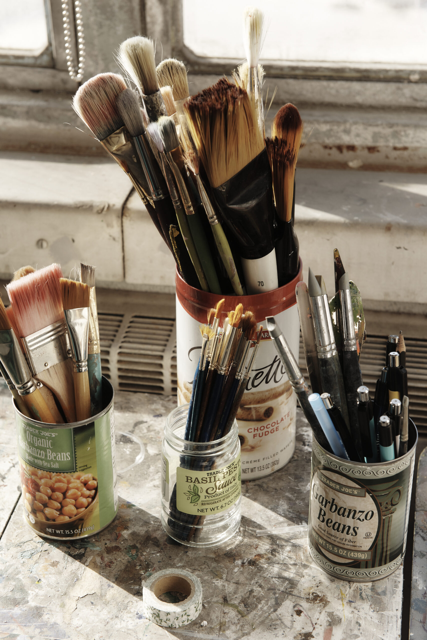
- From where this photo was taken, how far away is the glass jar at [200, 485], in meters? No need to be exact.
- 0.75 metres
- If I'm looking through this camera, how far away is the paintbrush at [238, 176], in meters? No need to be exact.
- 0.74 metres
- Work out how far the tin can at [264, 379] is from the camera's viewpoint. I need it in meters. No need to be exact.
- 0.81 metres
- what is distance of point [78, 549] to the camera
I need it in meters. No need to be exact.
- 0.78 metres
